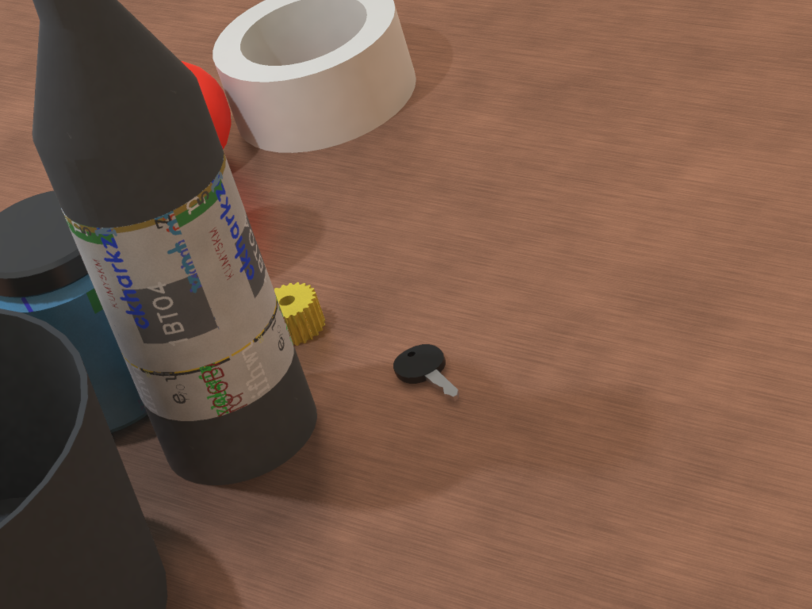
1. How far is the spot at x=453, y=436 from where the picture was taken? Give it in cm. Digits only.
103.9
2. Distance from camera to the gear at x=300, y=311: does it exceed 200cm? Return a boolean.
false
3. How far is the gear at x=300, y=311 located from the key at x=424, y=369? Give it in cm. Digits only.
7.9
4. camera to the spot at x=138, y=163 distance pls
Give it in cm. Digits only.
95.2
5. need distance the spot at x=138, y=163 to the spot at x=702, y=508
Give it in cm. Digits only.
28.0
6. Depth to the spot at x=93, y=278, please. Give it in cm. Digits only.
100.5
